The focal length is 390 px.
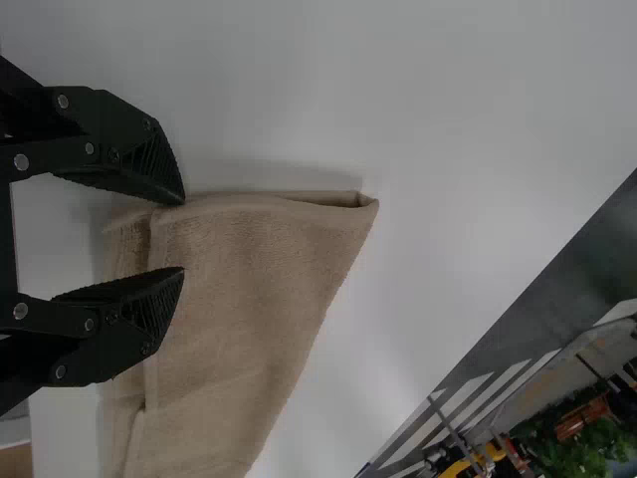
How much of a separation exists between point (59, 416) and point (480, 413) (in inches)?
285.47

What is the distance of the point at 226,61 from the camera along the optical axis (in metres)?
0.183

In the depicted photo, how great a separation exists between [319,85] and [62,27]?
0.118 meters

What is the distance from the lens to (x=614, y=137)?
397mm

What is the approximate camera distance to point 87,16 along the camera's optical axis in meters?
0.152

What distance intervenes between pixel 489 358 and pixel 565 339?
2.121 meters

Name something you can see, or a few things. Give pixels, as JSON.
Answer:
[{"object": "towel", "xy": [249, 289]}]

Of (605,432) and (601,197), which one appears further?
(605,432)

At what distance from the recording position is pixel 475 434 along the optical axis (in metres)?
7.138

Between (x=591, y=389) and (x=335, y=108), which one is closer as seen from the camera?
(x=335, y=108)

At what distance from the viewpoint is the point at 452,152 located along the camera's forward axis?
0.986 feet

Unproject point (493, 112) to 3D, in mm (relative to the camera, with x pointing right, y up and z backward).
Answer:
(130, 92, -289)

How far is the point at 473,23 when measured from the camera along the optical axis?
22.8 centimetres

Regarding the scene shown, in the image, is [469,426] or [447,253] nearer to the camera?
[447,253]

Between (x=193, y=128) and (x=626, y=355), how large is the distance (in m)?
10.668

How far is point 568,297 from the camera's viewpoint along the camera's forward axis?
4.067 m

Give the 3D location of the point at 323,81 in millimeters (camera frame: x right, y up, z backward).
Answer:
(3, 84, -211)

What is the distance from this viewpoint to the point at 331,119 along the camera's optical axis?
9.10 inches
